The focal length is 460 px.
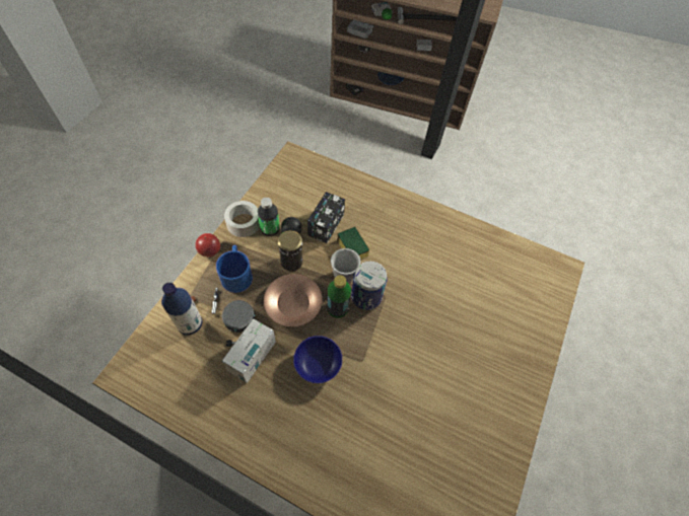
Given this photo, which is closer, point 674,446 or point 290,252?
point 290,252

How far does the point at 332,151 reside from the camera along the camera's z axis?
2678mm

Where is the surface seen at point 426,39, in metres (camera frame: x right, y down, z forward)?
(0.456, -1.217, 2.593)

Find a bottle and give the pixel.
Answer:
(181,309)

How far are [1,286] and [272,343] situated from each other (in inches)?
66.20

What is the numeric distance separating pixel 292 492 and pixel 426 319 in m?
0.560

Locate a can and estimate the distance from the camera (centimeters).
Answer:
(290, 250), 125.7 centimeters

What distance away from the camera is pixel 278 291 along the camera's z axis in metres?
1.312

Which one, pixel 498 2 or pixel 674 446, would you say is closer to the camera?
pixel 674 446

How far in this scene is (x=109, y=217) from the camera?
2361mm

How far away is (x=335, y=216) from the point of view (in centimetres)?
137.6

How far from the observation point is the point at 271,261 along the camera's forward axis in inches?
54.05

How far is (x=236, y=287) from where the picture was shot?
1.287 m

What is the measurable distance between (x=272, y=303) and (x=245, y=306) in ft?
0.257

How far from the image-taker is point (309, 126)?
2778mm

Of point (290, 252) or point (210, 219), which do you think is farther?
point (210, 219)

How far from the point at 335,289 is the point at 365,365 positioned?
0.224 meters

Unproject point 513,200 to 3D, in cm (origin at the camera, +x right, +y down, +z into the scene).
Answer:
(92.5, -31.5, 255.4)

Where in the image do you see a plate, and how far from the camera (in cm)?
(292, 300), 130.4 cm

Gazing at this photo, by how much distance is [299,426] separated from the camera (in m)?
1.133
